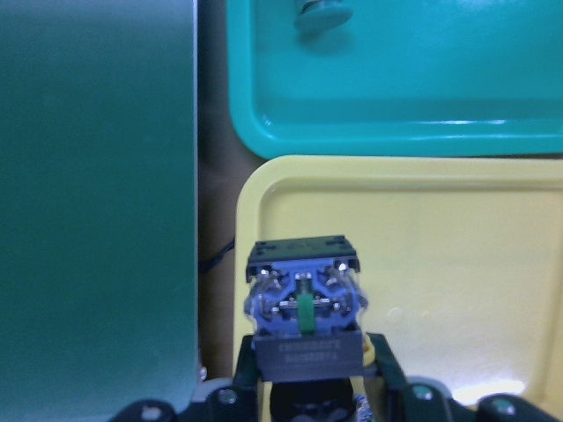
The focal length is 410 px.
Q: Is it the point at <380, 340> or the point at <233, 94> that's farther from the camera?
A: The point at <233, 94>.
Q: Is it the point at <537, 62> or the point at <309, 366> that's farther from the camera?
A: The point at <537, 62>.
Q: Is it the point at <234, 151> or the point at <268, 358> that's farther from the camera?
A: The point at <234, 151>.
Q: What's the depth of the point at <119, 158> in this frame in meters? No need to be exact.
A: Approx. 0.20 meters.
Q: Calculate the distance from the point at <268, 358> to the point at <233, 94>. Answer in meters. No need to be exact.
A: Approx. 0.17 meters.
